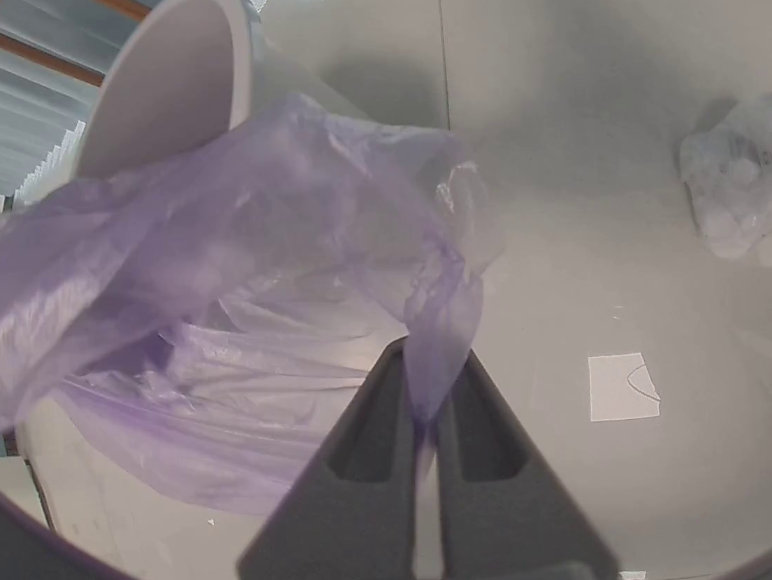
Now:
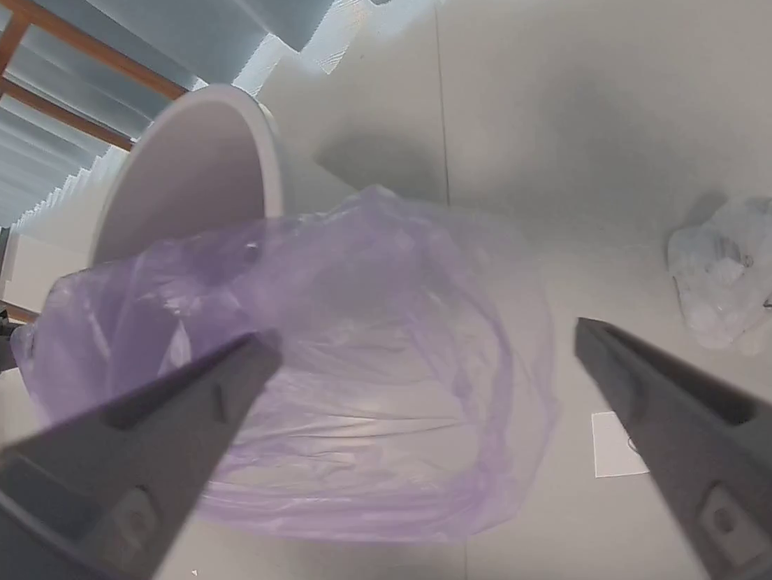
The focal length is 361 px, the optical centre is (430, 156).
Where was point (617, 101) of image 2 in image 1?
[624, 9]
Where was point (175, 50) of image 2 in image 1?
out of view
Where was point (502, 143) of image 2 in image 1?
[505, 53]
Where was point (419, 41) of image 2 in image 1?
out of view
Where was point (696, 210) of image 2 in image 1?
[707, 118]
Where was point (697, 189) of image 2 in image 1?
[708, 98]
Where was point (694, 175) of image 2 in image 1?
[704, 84]
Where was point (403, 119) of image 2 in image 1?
[402, 35]
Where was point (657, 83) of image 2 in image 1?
out of view
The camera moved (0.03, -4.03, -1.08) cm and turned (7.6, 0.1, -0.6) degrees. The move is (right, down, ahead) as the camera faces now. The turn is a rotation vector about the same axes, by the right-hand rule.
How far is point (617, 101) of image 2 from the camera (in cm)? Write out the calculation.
In image 1: (624, 9)
Lens distortion: too large to triangulate
Estimated depth ≈ 32.7 cm
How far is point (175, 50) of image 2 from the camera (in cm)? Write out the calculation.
In image 1: out of view, so can't triangulate
Estimated depth ≈ 51.4 cm
